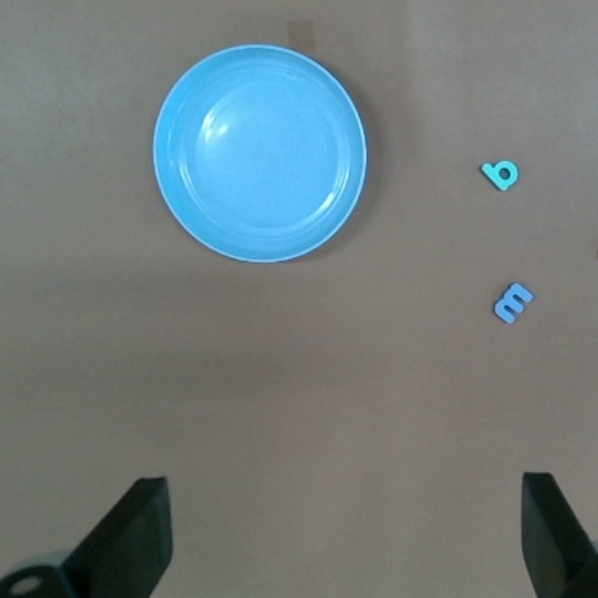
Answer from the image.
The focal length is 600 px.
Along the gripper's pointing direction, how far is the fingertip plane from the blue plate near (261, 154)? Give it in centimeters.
About 41.4 centimeters

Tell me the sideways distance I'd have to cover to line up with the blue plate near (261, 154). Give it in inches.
4.3 inches left

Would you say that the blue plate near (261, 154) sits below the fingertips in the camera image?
No

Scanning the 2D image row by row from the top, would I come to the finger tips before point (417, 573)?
Yes

